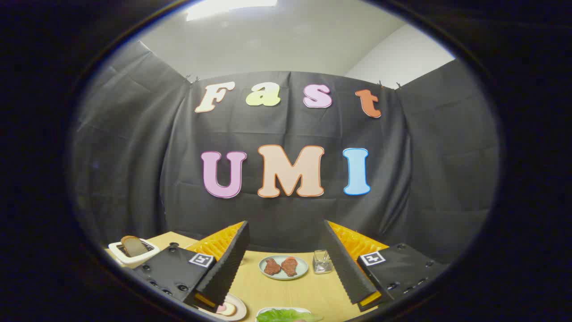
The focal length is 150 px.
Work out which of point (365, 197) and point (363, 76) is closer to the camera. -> point (365, 197)
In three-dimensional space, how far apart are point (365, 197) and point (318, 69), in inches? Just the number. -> 85.5
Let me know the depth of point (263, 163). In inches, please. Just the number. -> 32.1
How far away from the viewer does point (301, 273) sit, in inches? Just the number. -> 16.6
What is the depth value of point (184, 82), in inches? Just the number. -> 35.0
